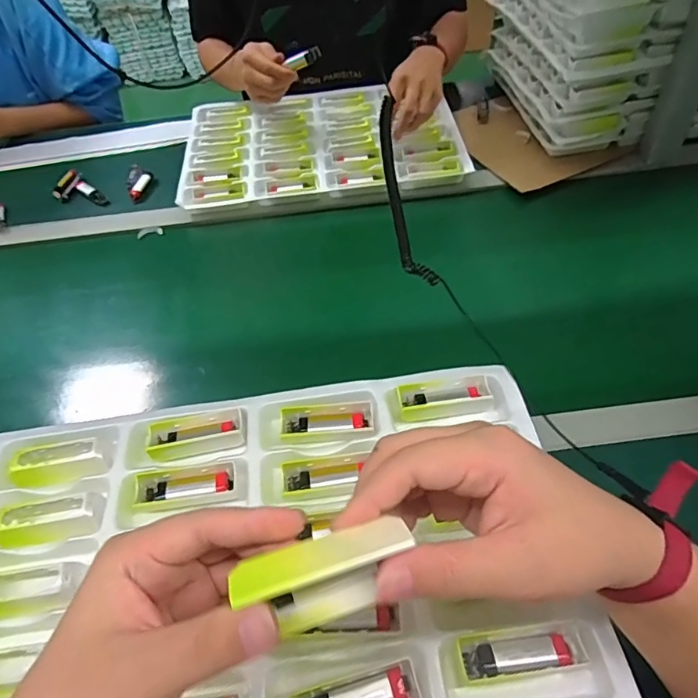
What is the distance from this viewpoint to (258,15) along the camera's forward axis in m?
0.910

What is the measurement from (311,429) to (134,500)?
0.493 ft

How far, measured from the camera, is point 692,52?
0.701 meters

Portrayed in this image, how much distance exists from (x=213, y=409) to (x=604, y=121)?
75.0 cm

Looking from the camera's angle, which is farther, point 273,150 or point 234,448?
point 273,150

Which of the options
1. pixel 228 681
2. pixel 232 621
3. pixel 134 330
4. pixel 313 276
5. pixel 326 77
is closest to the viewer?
pixel 232 621

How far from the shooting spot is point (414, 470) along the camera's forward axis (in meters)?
0.229

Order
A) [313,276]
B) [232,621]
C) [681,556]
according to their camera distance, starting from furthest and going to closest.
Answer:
[313,276] > [681,556] > [232,621]

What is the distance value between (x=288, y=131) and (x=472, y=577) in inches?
34.28

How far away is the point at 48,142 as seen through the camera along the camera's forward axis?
1023 millimetres

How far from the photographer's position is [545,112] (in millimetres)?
793

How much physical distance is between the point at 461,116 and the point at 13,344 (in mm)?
806

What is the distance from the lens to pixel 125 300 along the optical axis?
0.744m

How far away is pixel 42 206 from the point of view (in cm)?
84.4

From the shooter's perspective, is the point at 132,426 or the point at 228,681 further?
the point at 132,426

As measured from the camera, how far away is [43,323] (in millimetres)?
700

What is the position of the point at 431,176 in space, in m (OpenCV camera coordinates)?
(0.128, -0.268, 0.797)

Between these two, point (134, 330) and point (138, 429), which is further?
point (134, 330)

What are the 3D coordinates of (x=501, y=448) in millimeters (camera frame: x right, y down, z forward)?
(67, 44, 227)

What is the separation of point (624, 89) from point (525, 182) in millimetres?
190

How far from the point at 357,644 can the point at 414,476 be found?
170 mm

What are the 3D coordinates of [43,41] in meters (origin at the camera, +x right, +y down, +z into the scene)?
(-0.571, -0.574, 0.957)

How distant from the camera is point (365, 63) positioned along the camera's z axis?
3.134 ft
